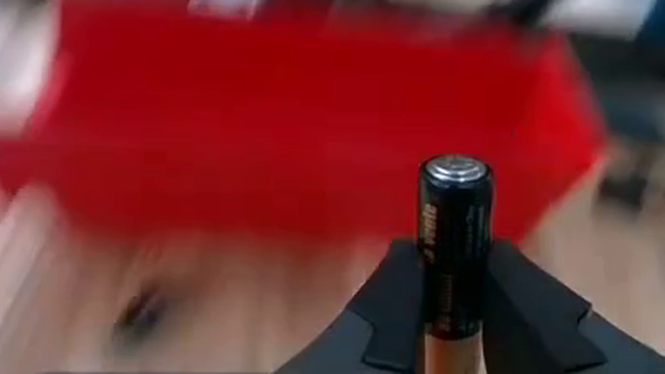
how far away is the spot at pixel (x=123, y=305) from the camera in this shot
11.6 in.
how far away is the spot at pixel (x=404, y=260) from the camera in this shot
3.6 in.
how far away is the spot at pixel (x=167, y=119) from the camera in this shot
13.5 in.
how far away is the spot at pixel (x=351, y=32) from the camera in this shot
12.0 in.
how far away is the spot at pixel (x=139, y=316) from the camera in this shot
11.5 in.
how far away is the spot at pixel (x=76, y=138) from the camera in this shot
9.4 in.
